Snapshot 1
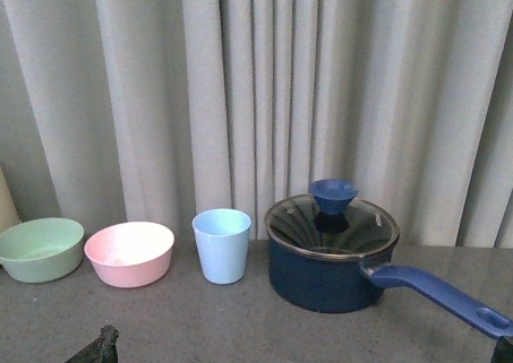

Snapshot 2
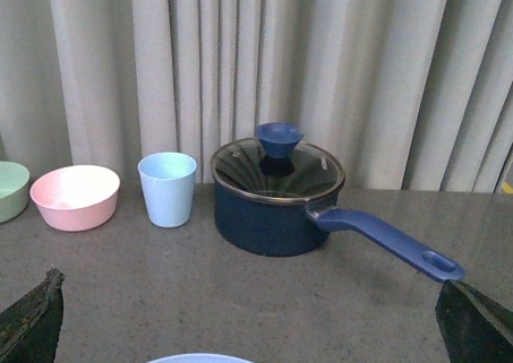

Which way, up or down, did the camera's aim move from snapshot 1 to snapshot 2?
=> down
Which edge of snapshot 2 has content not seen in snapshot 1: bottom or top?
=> bottom
